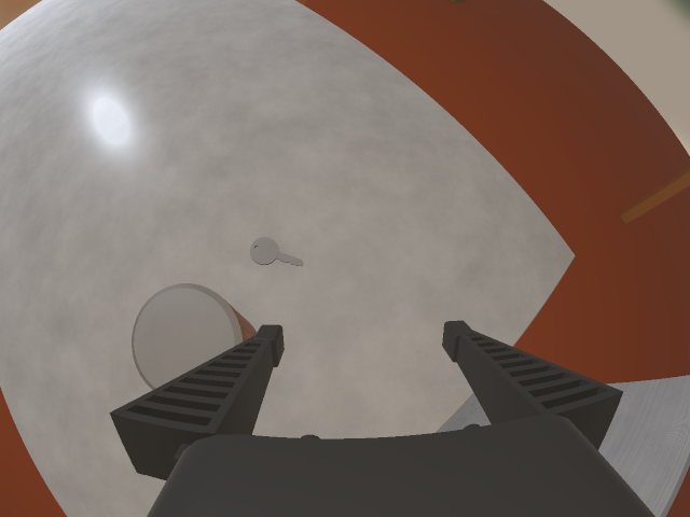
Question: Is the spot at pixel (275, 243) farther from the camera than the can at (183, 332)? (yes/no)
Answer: yes

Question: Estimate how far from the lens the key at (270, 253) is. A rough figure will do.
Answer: 30 centimeters

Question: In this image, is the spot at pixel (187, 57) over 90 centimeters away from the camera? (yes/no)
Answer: no

